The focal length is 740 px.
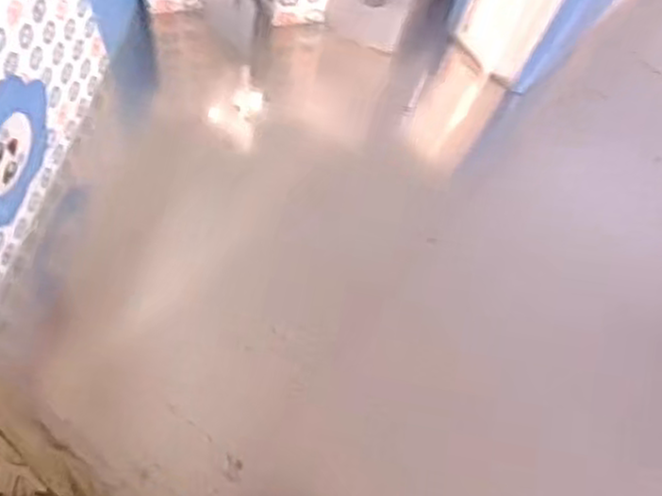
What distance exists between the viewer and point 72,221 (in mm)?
585

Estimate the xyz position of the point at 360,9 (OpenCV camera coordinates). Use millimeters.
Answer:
(21, -190, 581)

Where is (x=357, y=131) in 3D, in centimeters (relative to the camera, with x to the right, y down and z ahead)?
(2.3, -11.5, 71.7)

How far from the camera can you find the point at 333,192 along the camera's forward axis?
0.732m

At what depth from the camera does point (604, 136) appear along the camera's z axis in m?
0.618

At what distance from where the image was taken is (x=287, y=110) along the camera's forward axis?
704 millimetres

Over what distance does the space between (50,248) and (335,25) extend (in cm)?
28.9

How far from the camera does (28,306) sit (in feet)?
1.795

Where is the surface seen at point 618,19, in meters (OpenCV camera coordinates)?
(0.239, -0.195, 0.639)

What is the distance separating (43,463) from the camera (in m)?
0.461

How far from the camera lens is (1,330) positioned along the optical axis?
515mm

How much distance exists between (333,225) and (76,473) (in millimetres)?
357

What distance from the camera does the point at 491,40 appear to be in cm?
56.7

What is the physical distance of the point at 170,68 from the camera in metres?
0.657
